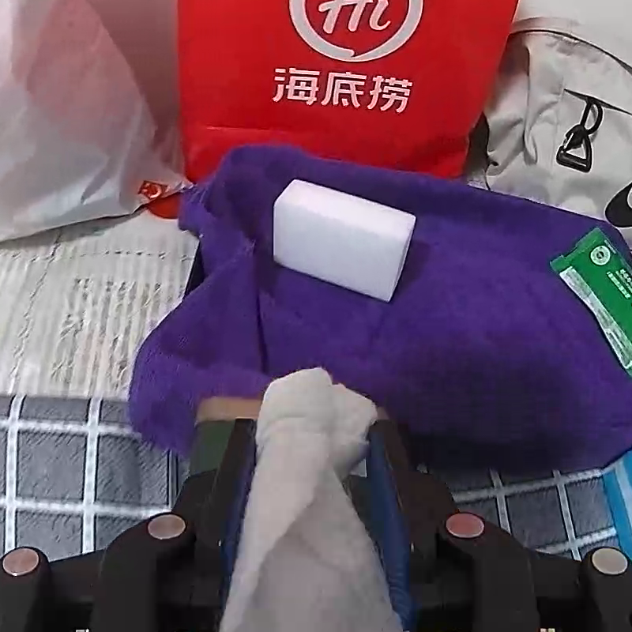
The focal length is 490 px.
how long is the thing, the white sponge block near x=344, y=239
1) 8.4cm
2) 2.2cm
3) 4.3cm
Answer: 1
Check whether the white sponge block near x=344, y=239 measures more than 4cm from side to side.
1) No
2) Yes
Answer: 2
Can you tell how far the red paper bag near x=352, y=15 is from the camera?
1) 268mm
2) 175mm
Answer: 1
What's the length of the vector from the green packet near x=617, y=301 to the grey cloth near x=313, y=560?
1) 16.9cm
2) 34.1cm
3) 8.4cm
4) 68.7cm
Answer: 2
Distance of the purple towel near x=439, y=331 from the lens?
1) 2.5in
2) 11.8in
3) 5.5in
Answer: 2
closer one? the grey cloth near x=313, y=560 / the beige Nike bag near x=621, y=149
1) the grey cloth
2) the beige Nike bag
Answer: 1
